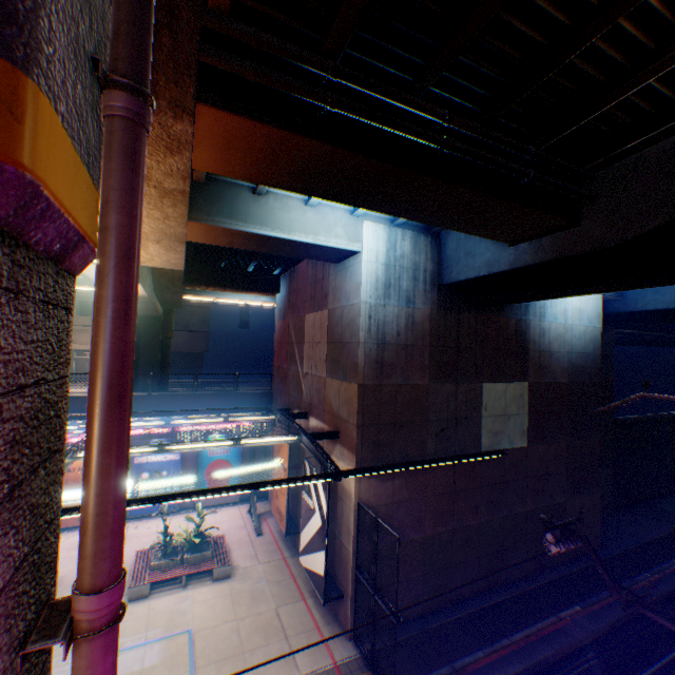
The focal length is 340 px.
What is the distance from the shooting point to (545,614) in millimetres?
13492

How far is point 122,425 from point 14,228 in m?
1.04

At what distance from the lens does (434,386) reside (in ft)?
45.0

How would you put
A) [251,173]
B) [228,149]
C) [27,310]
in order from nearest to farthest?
1. [27,310]
2. [228,149]
3. [251,173]

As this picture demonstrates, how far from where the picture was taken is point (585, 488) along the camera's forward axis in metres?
18.0

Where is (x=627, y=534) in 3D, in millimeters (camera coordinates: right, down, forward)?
(17036, 11574, 19859)

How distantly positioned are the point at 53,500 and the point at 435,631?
15445mm

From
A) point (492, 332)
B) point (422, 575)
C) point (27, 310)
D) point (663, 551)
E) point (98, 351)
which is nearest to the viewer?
point (27, 310)

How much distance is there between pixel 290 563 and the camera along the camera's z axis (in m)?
16.0

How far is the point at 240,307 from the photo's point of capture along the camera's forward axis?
6762 cm

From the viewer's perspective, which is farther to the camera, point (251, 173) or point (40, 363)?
point (251, 173)

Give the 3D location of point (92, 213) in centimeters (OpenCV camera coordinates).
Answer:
(-135, -68, 186)

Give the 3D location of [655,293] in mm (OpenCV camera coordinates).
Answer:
(17283, -2379, 18344)

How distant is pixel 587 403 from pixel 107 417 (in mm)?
22210

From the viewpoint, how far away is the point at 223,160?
6.62m

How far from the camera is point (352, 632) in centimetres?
1200

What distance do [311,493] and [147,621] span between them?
7.39 m

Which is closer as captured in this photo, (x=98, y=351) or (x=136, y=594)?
(x=98, y=351)

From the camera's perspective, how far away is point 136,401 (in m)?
19.6

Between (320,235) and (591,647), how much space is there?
1834cm

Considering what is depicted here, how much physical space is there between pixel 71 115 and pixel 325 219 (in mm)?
10893

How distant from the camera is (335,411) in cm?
1382

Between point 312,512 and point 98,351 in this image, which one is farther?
point 312,512
